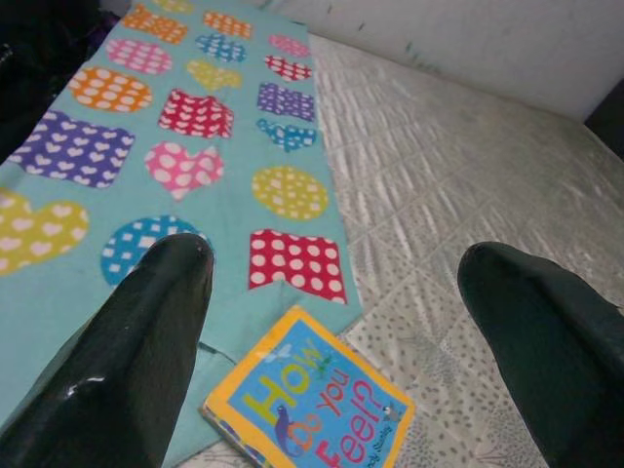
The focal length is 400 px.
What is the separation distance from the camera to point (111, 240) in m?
0.46

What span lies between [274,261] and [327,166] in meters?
0.27

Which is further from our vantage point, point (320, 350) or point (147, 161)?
point (147, 161)

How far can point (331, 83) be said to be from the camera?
102.2 centimetres

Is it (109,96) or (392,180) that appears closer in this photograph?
(109,96)

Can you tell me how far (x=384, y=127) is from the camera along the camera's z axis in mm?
937

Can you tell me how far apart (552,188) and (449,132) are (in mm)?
303

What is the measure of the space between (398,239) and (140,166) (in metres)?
0.41

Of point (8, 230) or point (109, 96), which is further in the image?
point (109, 96)

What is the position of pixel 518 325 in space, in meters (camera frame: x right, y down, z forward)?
(0.040, 0.018, 0.079)

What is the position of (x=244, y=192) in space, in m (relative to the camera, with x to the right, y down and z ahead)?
(-0.110, -0.064, 0.599)

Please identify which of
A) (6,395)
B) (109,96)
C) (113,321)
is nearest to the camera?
(113,321)

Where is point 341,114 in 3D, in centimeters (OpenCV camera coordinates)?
(5.6, -27.7, 90.9)

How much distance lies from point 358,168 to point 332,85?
14.02 inches

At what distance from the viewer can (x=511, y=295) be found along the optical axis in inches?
3.19

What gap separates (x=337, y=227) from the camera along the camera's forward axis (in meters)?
0.62

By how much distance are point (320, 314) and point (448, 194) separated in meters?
0.46

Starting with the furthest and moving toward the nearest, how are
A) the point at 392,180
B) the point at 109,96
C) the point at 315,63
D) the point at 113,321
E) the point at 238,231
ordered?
the point at 315,63, the point at 392,180, the point at 109,96, the point at 238,231, the point at 113,321

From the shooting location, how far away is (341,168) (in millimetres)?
745

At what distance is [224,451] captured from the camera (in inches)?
13.93

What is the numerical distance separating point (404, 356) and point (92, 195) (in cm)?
44.1

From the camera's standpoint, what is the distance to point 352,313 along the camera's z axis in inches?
19.97

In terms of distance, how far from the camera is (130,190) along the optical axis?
1.724ft
